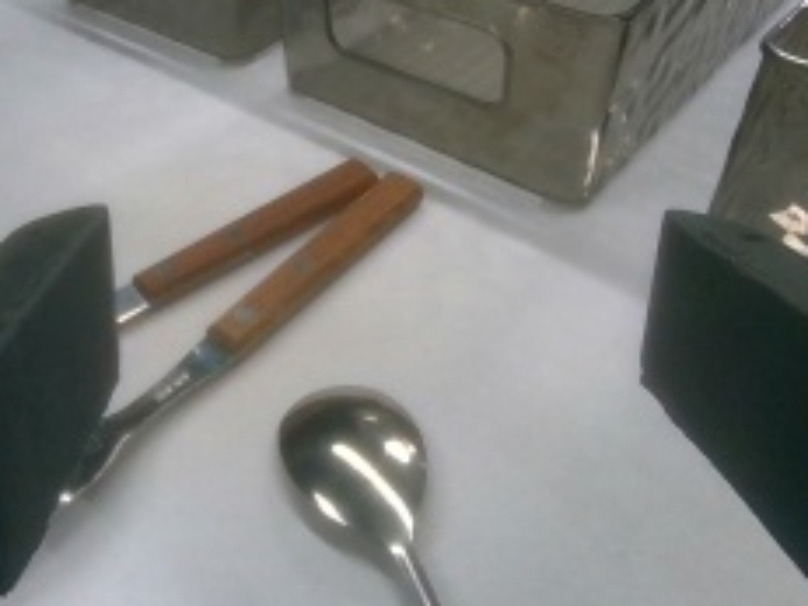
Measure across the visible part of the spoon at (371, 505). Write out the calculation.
Physical span ≈ 2.9 cm
Edges: (308, 512), (419, 500)
Apparent span = √((419 - 308)² + (512 - 500)²) = 112 px
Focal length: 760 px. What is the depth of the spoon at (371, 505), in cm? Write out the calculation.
Distance = focal length · physical span / apparent span = 760 · 2.9 / 112 = 19.7 cm
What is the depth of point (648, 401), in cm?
21.4
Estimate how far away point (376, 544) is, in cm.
18.7
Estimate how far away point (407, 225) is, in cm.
27.8
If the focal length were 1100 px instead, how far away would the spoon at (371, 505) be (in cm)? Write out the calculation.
Distance = focal length · physical span / apparent span = 1100 · 2.9 / 112 = 28.5 cm
